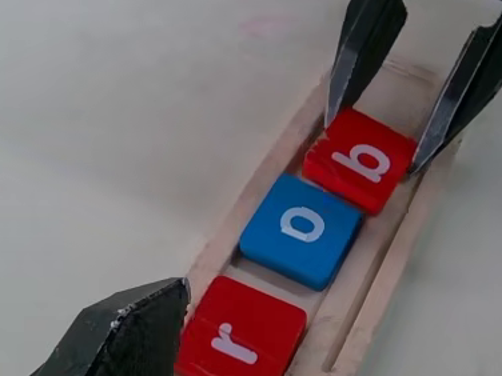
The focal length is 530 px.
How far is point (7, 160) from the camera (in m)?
0.175
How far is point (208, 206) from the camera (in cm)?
17.7
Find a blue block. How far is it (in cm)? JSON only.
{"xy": [301, 232], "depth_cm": 16.6}
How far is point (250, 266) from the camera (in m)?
0.167
